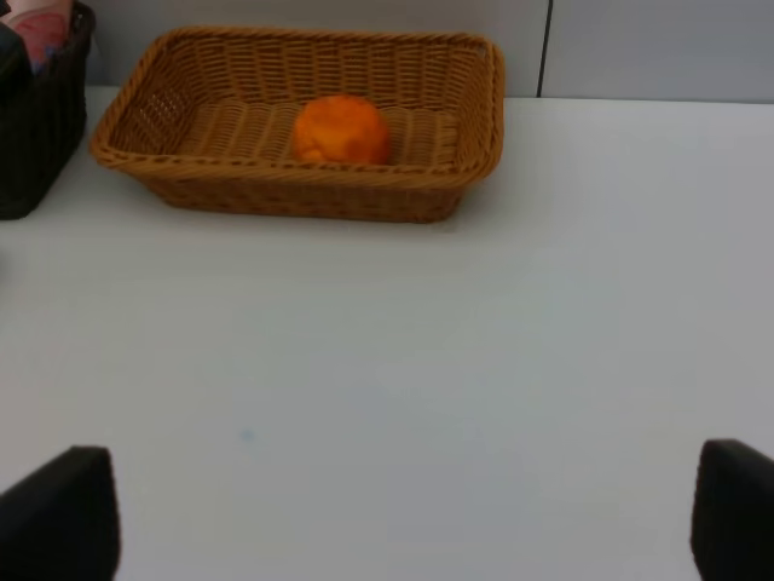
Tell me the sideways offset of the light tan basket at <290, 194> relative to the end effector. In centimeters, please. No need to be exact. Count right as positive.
-7

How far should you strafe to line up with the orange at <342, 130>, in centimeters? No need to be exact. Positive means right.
-3

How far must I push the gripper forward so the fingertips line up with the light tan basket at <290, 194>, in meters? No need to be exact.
0.43

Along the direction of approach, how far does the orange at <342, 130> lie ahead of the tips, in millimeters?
439

